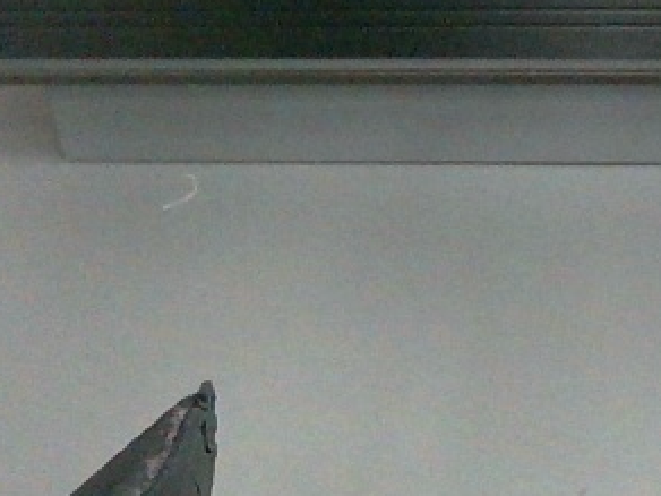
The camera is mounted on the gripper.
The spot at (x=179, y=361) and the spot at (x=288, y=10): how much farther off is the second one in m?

0.172

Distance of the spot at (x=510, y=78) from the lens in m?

1.195

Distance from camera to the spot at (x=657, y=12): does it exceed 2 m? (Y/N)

N

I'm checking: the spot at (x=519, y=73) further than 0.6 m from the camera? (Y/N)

Y

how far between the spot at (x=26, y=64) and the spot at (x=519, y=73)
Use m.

0.686

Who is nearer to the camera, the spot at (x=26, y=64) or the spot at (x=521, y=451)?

spot at (x=521, y=451)

